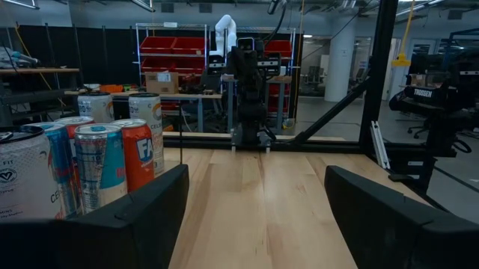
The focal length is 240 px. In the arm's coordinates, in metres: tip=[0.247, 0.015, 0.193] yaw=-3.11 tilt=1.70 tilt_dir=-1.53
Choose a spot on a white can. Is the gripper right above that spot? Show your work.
White can: pixel (22, 183)
Where the gripper would land: below the image
Error right in the image ~ -0.174 m
Error up in the image ~ 0.067 m
Image right, in the arm's axes = (cos(yaw), sin(yaw)) = (cos(-3.11), sin(-3.11)) = (-1.000, -0.032)
Image up, in the arm's axes = (-sin(yaw), cos(yaw)) = (0.032, -1.000)
Move = error right * image right + error up * image up = -0.174 * (-1.000, -0.032) + 0.067 * (0.032, -1.000) = (0.176, -0.061) m
New position = tip + move = (0.247, 0.015) + (0.176, -0.061) = (0.423, -0.046) m
Distance to move = sqrt(0.176**2 + (-0.061)**2) = 0.186 m
Lined up (within 0.02 m)? 0.186 >= 0.02, so no
